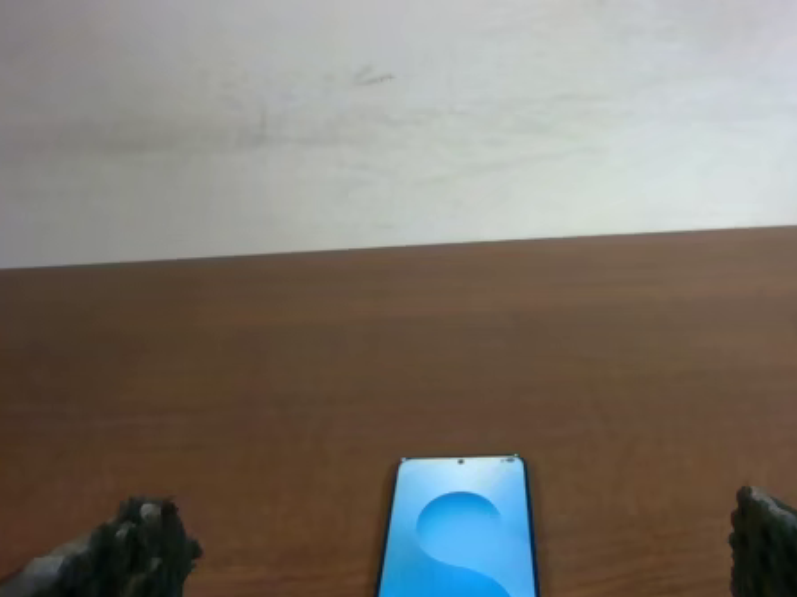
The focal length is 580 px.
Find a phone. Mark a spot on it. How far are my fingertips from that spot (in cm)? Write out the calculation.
Where the fingertips would meet: at (457, 529), depth ≈ 9.5 cm
Phone: at (456, 592), depth ≈ 27.1 cm
Forward = object depth - fingertip depth = 27.1 - 9.5 = 17.6 cm
Right of the fingertips ≈ -0.2 cm
Down from the fingertips ≈ 9.2 cm
Straight-line distance = √(forward² + right² + down²) = √(17.6² + (-0.2)² + 9.2²) = 19.9 cm
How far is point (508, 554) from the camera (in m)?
0.288
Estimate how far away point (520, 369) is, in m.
0.423
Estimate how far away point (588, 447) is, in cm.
35.1
